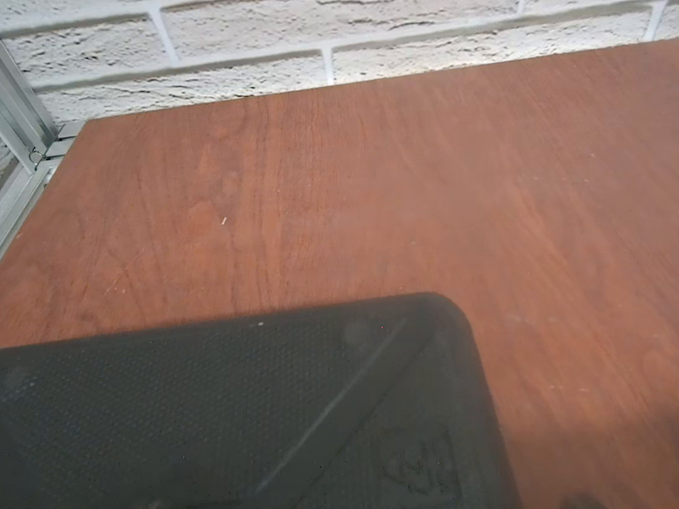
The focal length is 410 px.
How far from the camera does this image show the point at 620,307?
198 mm

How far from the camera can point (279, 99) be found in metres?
0.384

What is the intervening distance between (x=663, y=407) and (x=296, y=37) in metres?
0.379

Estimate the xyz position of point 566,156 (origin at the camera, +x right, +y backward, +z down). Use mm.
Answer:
(160, -283, -64)

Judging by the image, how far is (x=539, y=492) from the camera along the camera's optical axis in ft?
0.490

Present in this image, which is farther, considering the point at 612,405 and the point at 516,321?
the point at 516,321

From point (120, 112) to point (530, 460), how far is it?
45.0 centimetres

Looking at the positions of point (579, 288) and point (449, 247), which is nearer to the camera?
point (579, 288)

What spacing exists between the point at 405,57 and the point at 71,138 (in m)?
0.337

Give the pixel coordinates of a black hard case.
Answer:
(202,439)

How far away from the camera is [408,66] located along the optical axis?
410 mm

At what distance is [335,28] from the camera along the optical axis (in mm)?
388

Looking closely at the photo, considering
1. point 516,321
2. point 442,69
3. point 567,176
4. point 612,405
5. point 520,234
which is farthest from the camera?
point 442,69

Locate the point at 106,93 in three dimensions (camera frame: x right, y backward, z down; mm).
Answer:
(-221, -420, -143)

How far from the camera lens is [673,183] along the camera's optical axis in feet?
0.827

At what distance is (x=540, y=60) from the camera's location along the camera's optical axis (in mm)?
375

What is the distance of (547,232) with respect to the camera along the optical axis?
238mm

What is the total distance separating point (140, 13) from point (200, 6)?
52 mm
